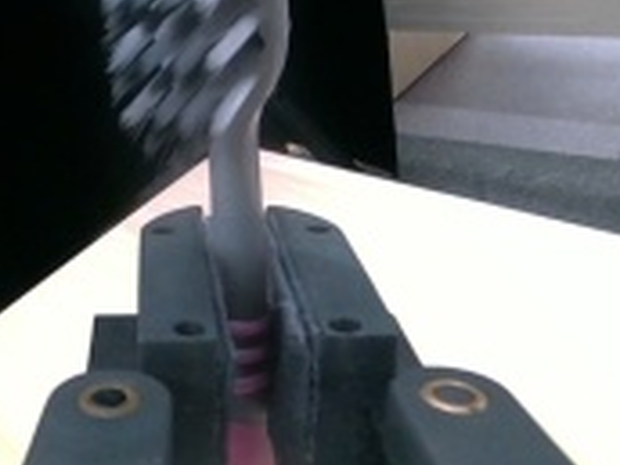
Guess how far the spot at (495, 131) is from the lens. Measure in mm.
1914 millimeters.

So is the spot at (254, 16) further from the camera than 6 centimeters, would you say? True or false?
True.

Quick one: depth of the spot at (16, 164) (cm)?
117.9 centimeters.

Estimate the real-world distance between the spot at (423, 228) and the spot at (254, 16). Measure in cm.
45.8 centimeters.

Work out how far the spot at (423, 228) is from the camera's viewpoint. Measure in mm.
532 millimeters.

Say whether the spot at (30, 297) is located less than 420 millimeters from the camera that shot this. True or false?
False.

